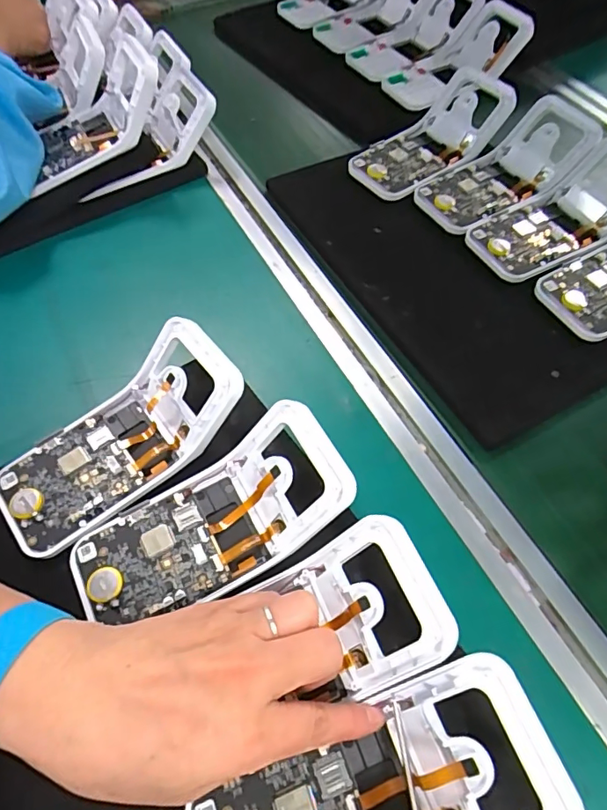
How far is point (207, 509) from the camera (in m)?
0.287
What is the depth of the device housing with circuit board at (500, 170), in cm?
47.7
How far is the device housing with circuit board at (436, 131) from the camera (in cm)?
50.8
